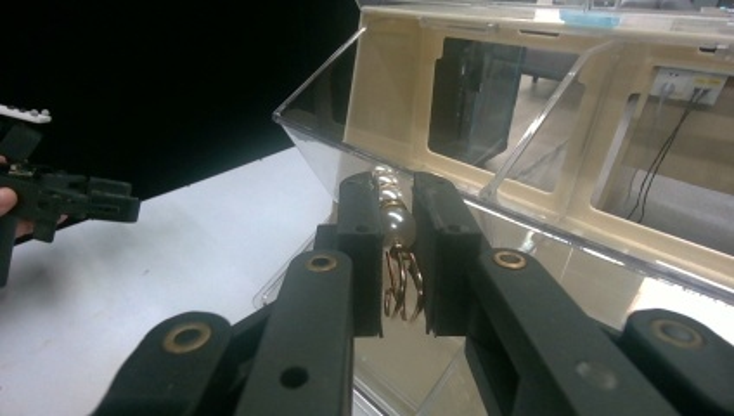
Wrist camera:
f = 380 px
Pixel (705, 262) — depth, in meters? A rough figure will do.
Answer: 0.21 m
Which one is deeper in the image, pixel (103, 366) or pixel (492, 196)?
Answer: pixel (103, 366)
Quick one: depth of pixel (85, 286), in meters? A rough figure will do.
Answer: 0.38 m
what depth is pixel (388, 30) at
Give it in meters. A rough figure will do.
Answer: 0.25 m
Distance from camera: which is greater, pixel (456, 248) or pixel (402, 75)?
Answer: pixel (402, 75)
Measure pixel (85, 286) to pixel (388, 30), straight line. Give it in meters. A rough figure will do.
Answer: 0.38 m
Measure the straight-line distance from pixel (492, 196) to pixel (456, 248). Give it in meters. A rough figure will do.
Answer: 0.07 m
